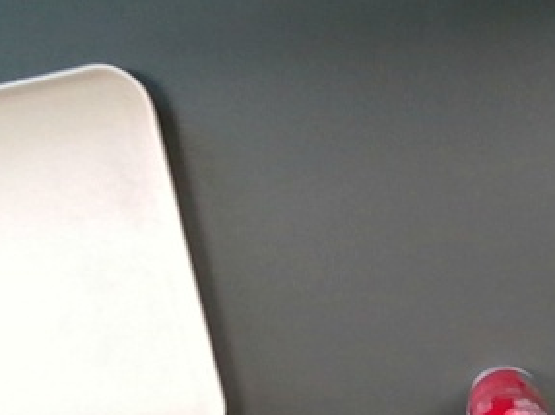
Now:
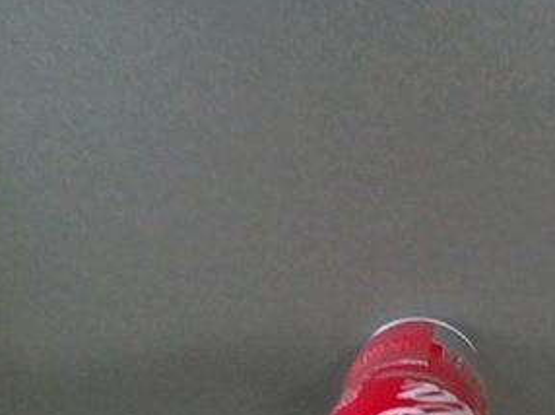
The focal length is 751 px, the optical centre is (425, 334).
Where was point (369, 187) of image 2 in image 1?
[478, 292]
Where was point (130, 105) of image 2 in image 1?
[345, 247]
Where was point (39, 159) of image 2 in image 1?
[291, 277]
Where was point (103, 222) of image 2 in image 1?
[325, 312]
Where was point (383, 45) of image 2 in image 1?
[487, 215]
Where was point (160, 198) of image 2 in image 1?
[358, 299]
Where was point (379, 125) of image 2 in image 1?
[484, 258]
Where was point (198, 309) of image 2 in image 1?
[377, 361]
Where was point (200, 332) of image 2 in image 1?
[378, 374]
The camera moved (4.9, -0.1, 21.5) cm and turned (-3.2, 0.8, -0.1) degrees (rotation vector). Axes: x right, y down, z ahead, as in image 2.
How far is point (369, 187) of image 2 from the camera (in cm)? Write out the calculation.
Match in image 1: (478, 292)
Lens distortion: small
Without the rotation = (478, 292) rotated by (3.2, -0.8, 0.1) degrees = (468, 250)
Shift in x = 468 - 369 = 99 px
Pixels from centre = 468 - 425 = 43 px
Depth = (focal length * move right - pixels from centre * move ahead) / shift = (751 * 4.9 - 43 * 21.5) / 99 = (3679.9 - 924.5) / 99 = 2755.4 / 99 = 27.8 cm
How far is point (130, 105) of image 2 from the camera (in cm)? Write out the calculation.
Match in image 1: (345, 247)
Lens distortion: small
Without the rotation = (345, 247) rotated by (3.2, -0.8, 0.1) degrees = (334, 204)
Shift in x = 334 - 130 = 204 px
Pixels from centre = 334 - 425 = -91 px
Depth = (focal length * move right - pixels from centre * move ahead) / shift = (751 * 4.9 - (-91) * 21.5) / 204 = (3679.9 - (-1956.5)) / 204 = 5636.4 / 204 = 27.6 cm
